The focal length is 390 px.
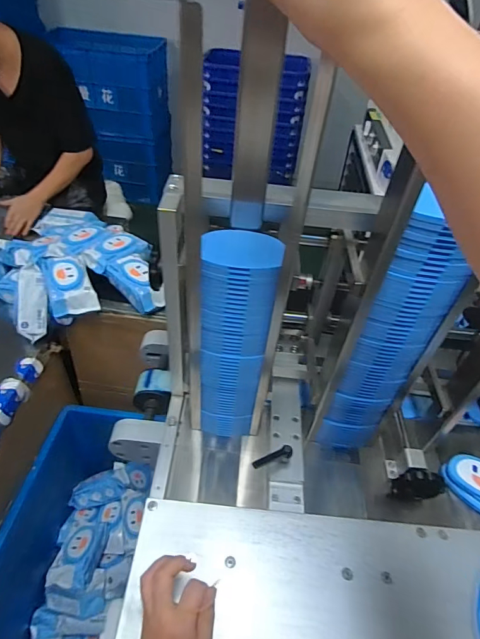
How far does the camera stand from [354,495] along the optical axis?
0.615 m

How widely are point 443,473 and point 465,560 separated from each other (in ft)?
0.493

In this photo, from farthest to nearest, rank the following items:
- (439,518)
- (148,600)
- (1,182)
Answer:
(1,182) → (439,518) → (148,600)

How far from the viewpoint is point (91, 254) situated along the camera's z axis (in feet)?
3.431

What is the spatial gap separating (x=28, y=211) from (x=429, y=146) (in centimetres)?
142.1

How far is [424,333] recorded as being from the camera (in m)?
0.479

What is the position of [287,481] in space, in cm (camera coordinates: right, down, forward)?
(7.0, 23.9, 57.6)

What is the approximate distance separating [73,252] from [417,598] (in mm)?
1021

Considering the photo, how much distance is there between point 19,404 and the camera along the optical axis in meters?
0.930

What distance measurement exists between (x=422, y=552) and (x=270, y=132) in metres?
0.552

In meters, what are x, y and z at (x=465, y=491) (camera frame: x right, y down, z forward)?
(0.348, 0.266, 0.607)

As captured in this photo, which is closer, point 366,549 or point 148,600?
point 148,600

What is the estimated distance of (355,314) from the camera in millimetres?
472

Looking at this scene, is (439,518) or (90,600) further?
(90,600)

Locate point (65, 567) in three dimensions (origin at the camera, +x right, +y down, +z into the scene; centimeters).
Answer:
(-44.4, 63.1, 98.2)

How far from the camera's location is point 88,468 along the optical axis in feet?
4.096

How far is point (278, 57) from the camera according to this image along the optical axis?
14.03 inches

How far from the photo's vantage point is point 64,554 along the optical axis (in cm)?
101.6

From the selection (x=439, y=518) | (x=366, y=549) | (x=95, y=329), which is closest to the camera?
(x=366, y=549)

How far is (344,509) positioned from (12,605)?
911mm

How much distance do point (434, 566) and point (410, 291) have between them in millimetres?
366

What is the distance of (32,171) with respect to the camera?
4.878 ft

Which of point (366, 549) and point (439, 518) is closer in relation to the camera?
point (366, 549)
